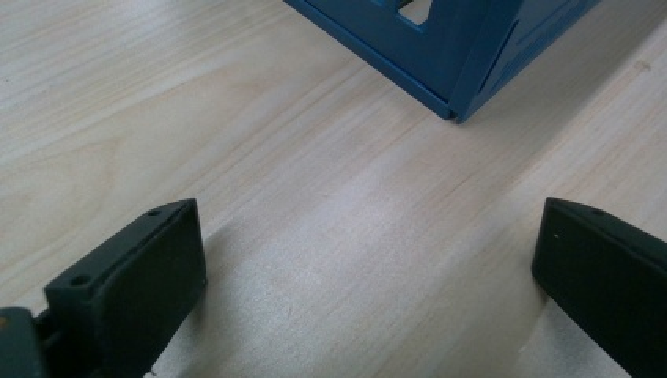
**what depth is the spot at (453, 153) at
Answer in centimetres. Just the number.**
11.5

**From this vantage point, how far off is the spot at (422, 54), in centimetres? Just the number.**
10.8

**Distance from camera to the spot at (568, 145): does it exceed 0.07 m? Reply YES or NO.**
YES.

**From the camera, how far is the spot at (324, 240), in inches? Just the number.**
4.0

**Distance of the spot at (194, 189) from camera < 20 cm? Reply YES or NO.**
YES.

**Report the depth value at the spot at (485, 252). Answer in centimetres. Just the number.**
10.0

